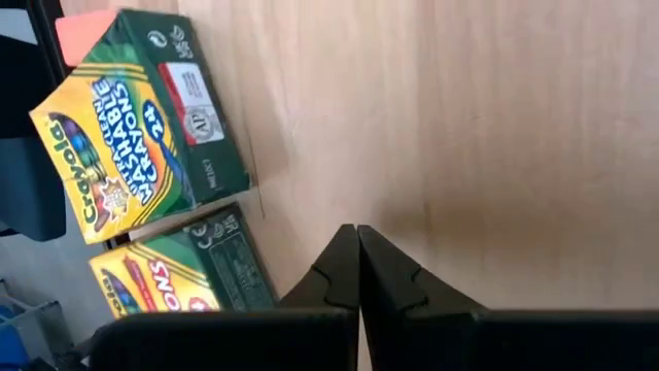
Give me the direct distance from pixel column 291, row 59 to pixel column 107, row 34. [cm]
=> Approx. 7.1 centimeters.
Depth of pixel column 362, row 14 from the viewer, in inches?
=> Approx. 3.8 inches.
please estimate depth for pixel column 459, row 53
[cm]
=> Approx. 8.7 centimeters.
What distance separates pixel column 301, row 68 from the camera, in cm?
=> Approx. 11.2 centimeters.
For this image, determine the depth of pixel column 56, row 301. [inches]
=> Approx. 114.1 inches.
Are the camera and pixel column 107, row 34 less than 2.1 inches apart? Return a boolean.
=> False
